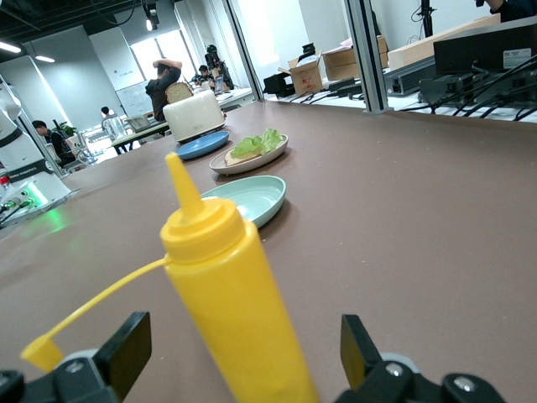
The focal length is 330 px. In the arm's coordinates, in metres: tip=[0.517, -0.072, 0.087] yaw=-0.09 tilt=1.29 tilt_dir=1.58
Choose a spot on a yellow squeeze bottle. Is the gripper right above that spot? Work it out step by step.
Yellow squeeze bottle: pixel (216, 266)
Where the gripper would land: (249, 321)
Offset right in the image ≈ 0.002 m
Offset up in the image ≈ -0.011 m, ignoring height (the point only appears above the landing spot because of the viewpoint)
Image right, in the arm's axes = (cos(yaw), sin(yaw)) = (cos(-0.09), sin(-0.09)) = (0.996, -0.090)
Image up, in the arm's axes = (-sin(yaw), cos(yaw)) = (0.090, 0.996)
Move = offset right * image right + offset up * image up = 0.002 * (0.996, -0.090) + (-0.011) * (0.090, 0.996) = (0.001, -0.011) m
Goal = tip + move = (0.517, -0.072) + (0.001, -0.011) = (0.518, -0.083) m
Length of the move = sqrt(0.001^2 + (-0.011)^2) = 0.011 m
Lined up (within 0.02 m)? 0.011 < 0.02, so yes
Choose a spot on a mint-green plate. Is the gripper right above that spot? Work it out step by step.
Mint-green plate: pixel (258, 196)
Where the gripper would land: (249, 321)
Offset right in the image ≈ -0.032 m, ignoring height (the point only appears right of the landing spot because of the viewpoint)
Offset up in the image ≈ 0.368 m
Image right, in the arm's axes = (cos(yaw), sin(yaw)) = (cos(-0.09), sin(-0.09)) = (0.996, -0.090)
Image up, in the arm's axes = (-sin(yaw), cos(yaw)) = (0.090, 0.996)
Move = offset right * image right + offset up * image up = -0.032 * (0.996, -0.090) + 0.368 * (0.090, 0.996) = (0.001, 0.369) m
Goal = tip + move = (0.517, -0.072) + (0.001, 0.369) = (0.518, 0.297) m
Length of the move = sqrt(0.001^2 + 0.369^2) = 0.369 m
Lined up (within 0.02 m)? 0.369 >= 0.02, so no
